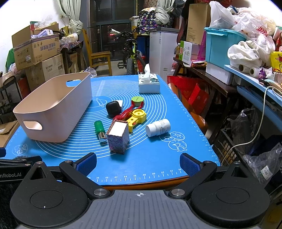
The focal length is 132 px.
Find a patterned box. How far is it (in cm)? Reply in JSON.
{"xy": [118, 137], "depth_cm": 27.6}
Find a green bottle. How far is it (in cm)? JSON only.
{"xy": [99, 128], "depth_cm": 34.6}
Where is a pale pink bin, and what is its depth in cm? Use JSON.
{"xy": [53, 113], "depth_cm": 26.3}
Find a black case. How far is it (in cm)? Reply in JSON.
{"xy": [113, 108], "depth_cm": 41.3}
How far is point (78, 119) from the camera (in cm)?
39.5
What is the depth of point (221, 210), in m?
0.039
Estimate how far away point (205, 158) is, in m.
0.291
